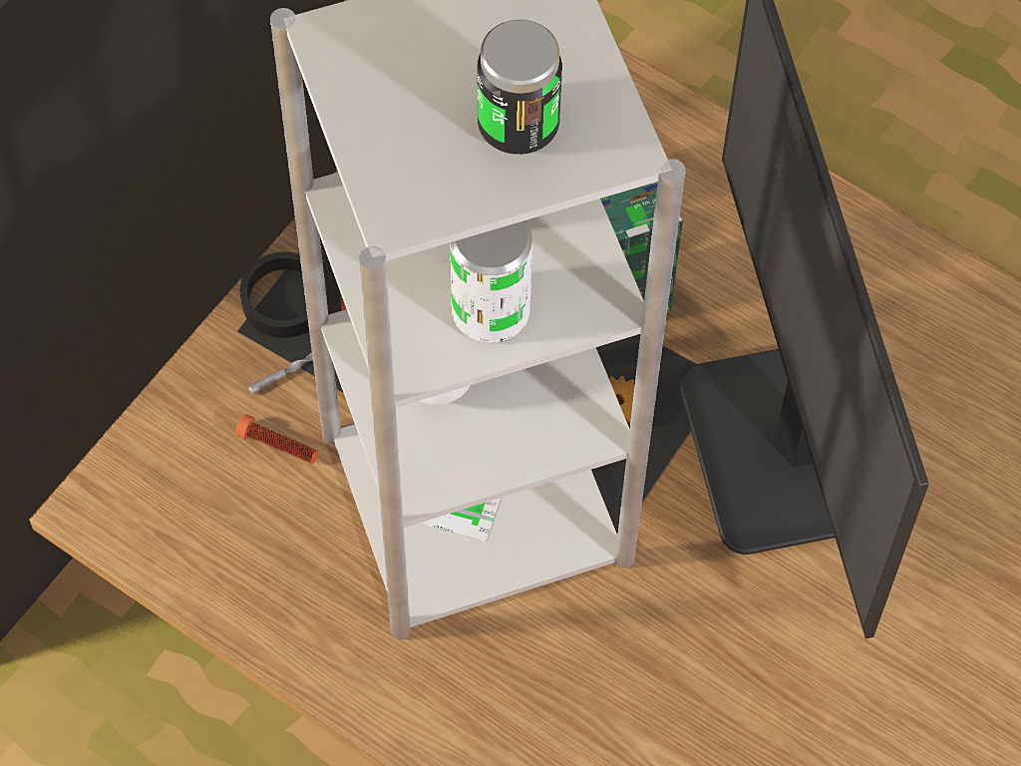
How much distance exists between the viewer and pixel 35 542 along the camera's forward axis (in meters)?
3.289

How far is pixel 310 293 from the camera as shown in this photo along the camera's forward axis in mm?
2352

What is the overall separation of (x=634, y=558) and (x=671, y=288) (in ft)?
0.967

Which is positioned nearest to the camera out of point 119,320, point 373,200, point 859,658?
point 373,200

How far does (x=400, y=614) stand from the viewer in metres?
2.473

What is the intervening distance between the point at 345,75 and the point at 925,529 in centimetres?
92.2

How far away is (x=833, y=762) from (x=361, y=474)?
55.7 centimetres

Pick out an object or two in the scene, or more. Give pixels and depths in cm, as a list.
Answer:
- jar (518, 87): 184.8 cm

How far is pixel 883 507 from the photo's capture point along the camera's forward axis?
2220 millimetres

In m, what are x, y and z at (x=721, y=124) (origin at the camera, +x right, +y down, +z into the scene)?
(0.234, -0.287, 2.819)

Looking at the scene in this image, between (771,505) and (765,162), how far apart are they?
1.222ft

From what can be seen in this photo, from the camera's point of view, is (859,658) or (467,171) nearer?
(467,171)

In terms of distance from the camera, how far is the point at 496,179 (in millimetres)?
1920

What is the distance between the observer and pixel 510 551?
256.4 centimetres

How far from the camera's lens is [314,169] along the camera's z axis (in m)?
3.415

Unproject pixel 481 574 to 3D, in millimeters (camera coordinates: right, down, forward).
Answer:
(-30, 193, 2552)

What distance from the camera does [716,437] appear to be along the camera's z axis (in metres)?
2.626

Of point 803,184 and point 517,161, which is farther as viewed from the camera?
point 803,184
